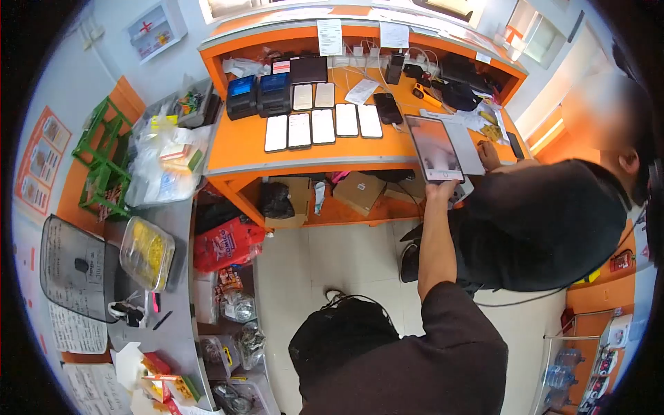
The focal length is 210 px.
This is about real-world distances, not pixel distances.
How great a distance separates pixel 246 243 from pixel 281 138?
29.86 inches

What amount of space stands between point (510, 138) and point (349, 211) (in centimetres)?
104.0

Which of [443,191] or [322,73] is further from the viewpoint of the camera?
[322,73]

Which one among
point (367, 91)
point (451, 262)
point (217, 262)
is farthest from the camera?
point (217, 262)

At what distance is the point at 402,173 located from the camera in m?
1.255

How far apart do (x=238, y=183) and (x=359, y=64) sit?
2.503 feet

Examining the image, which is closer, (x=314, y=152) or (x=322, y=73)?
(x=314, y=152)

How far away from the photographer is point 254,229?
47.28 inches

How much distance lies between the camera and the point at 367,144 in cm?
69.0

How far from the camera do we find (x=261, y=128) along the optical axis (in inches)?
26.84

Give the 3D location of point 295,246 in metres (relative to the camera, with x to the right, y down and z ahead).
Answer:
(-0.281, 0.217, 1.359)

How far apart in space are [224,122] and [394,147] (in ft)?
2.112

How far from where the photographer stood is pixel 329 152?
682mm

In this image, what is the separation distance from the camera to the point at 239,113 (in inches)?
26.69

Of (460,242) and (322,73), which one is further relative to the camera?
(322,73)

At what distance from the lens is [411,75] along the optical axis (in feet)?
2.724

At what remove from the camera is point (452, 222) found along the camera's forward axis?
49.6cm

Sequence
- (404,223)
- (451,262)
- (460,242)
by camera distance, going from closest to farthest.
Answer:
(451,262), (460,242), (404,223)

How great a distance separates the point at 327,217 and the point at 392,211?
453 mm

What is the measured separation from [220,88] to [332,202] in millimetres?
922

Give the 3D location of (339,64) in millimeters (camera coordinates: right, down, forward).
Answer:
(4, -694, 808)

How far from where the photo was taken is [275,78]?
66.4cm

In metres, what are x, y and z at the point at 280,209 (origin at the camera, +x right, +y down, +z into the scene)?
(-0.333, -0.026, 1.196)
